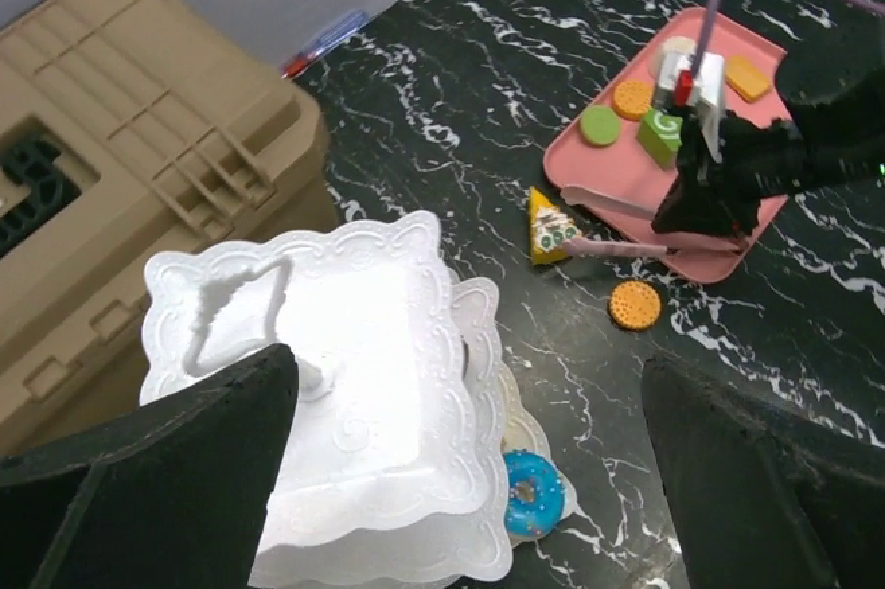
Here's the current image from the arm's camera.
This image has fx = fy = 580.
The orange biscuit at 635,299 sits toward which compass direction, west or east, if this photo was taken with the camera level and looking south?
West.
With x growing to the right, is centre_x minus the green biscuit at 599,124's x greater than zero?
No.
